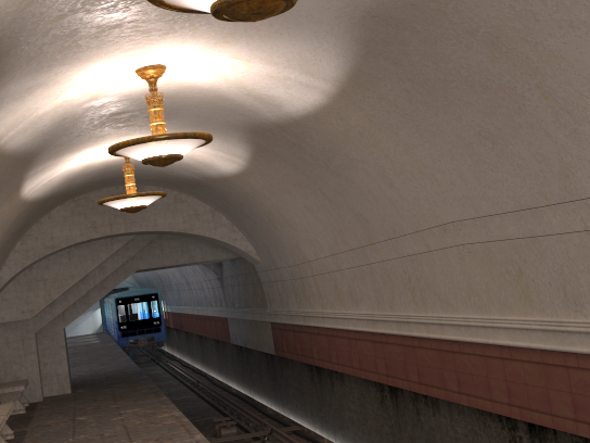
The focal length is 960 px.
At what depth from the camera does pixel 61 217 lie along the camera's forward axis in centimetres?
1813

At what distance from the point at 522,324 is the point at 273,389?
1275 centimetres

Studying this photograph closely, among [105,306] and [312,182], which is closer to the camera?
[312,182]

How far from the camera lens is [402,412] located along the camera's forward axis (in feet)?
41.2

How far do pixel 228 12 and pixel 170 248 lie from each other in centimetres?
1692

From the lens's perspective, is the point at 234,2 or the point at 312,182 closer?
the point at 234,2

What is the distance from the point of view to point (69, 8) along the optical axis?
6.44 m

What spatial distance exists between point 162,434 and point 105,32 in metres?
6.88

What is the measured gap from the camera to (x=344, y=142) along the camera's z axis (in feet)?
34.0

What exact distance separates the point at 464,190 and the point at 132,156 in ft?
10.1

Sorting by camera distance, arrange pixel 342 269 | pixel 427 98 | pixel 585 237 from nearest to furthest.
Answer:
1. pixel 585 237
2. pixel 427 98
3. pixel 342 269

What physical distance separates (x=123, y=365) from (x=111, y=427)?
12539mm

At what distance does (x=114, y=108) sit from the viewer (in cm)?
1066

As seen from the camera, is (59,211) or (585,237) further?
(59,211)

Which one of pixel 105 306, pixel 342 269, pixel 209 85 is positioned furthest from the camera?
pixel 105 306

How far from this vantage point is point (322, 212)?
13166 mm

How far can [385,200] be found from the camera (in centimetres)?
1076

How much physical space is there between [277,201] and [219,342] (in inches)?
553

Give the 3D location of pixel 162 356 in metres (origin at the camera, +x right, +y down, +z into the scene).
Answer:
(-5.54, 5.63, 39.94)

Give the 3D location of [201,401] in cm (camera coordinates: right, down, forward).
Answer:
(-251, 478, 2563)

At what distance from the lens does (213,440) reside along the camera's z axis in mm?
17662

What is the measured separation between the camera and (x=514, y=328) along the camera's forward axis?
28.9ft

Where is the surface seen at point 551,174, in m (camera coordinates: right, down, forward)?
(1.90, -0.35, 7.32)
